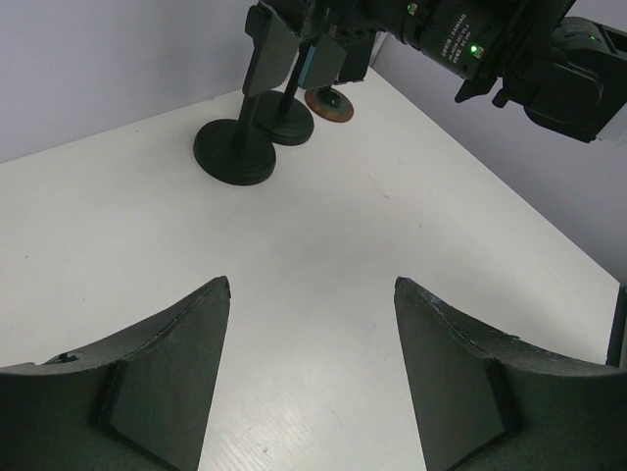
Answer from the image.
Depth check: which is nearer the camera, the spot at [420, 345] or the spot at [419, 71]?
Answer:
The spot at [420, 345].
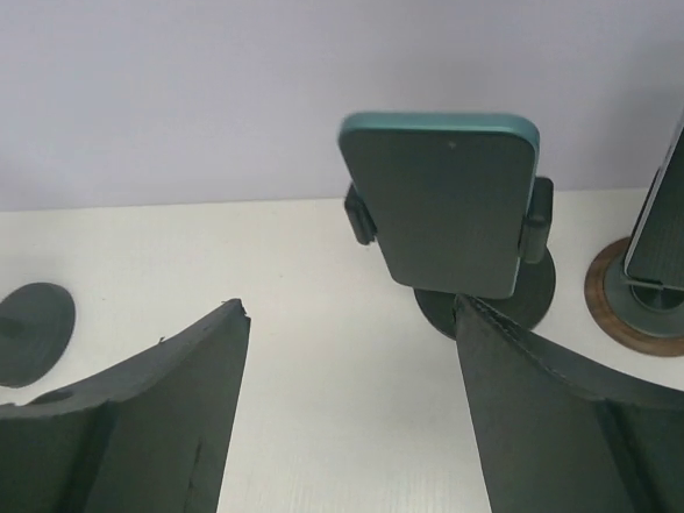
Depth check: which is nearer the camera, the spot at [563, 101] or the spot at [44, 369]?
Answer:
The spot at [563, 101].
